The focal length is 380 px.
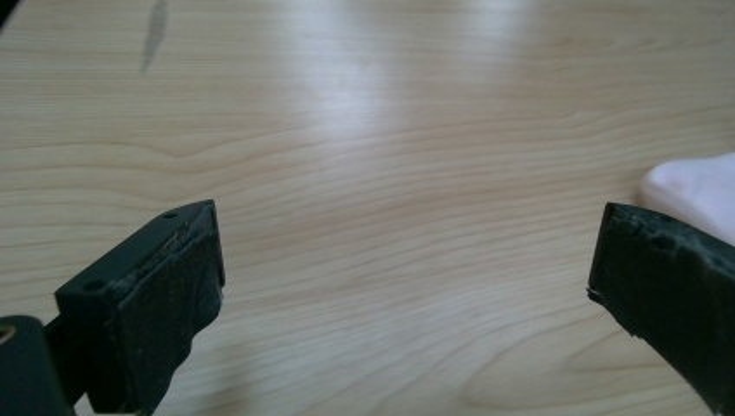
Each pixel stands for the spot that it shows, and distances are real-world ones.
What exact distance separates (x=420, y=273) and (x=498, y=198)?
58 mm

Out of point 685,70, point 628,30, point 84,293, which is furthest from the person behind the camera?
point 628,30

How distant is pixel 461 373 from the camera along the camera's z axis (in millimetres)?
115

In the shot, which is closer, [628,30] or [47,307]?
[47,307]

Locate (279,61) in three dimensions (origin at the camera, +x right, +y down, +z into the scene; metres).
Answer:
(-0.049, -0.084, 0.215)

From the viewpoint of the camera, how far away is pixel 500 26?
29.7 cm

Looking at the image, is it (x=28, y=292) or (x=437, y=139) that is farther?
(x=437, y=139)

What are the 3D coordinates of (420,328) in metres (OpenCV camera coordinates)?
(0.018, 0.040, 0.123)

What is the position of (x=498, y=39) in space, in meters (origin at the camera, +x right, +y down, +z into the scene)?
(0.100, -0.126, 0.280)

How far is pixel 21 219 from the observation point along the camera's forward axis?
0.126 m

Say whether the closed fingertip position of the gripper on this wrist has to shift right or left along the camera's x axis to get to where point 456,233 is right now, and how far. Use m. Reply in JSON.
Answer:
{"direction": "right", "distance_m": 0.026}

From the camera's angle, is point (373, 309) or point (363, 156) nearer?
point (373, 309)

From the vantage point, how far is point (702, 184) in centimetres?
19.7

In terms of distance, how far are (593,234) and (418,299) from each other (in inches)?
3.54

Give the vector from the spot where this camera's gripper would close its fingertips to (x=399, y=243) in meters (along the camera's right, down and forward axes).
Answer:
(0.002, 0.007, 0.031)

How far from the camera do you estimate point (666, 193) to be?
7.46 inches

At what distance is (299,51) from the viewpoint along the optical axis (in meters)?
0.226

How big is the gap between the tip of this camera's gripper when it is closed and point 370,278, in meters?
0.028

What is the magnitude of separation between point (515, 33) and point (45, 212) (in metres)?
0.312

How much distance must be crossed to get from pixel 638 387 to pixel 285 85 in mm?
197

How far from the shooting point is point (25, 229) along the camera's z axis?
0.124 m

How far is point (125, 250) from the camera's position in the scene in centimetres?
6.7

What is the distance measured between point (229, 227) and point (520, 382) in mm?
111

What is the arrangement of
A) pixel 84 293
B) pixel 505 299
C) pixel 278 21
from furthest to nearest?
1. pixel 278 21
2. pixel 505 299
3. pixel 84 293

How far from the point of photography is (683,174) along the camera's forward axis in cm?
20.2

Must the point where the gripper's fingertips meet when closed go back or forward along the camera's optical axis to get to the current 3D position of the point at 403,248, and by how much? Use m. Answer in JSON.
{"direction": "forward", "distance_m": 0.030}

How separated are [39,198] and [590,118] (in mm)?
275
